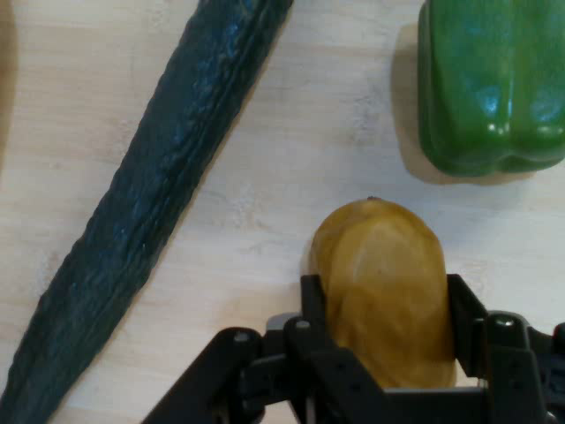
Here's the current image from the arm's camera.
Q: Check whether the distance from the camera to the spot at pixel (525, 358) exceeds 20 cm. Answer yes or no.
A: no
Q: How far away from the viewer does the spot at pixel (124, 285) sit in cm? No need to be exact. Leave out the unit.
A: 25
Q: I'm wondering how far the spot at pixel (369, 77) is from the spot at pixel (124, 285). Report lengths in cm. No need to be exact. Leave out the unit.
A: 16
Q: How much distance lies between the spot at pixel (408, 104) and the spot at pixel (382, 182), point to point in cm? No need to be exact. Leave out the unit.
A: 4
